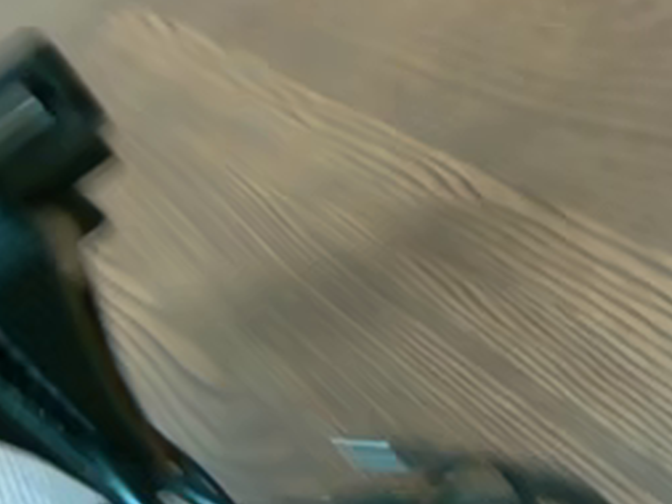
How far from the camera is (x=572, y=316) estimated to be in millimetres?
349

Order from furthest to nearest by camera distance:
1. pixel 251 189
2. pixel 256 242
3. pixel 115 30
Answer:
pixel 115 30 > pixel 251 189 > pixel 256 242

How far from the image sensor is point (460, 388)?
1.180ft

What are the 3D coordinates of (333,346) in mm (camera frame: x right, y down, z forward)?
(-1, 46, 417)

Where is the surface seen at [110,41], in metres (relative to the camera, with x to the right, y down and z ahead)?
(-0.192, -0.180, 0.773)

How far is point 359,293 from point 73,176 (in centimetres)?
22.9

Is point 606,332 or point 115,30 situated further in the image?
point 115,30

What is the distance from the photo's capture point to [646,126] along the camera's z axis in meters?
0.385

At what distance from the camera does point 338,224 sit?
1.530 feet

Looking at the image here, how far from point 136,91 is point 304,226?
27.3 cm

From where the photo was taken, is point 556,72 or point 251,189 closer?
point 556,72

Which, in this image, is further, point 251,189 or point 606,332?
point 251,189

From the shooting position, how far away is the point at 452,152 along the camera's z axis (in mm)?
447

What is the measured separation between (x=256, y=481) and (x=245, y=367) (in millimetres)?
68

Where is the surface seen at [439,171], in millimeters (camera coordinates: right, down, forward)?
(54, -41, 445)

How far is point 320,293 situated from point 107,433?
0.247 m

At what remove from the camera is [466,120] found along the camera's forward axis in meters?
0.455

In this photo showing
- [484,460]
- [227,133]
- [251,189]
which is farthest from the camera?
[227,133]

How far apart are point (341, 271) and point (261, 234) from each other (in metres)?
0.074

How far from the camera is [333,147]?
508 millimetres

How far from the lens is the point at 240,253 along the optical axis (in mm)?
500

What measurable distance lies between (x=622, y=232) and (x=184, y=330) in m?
0.249

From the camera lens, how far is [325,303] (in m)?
0.436
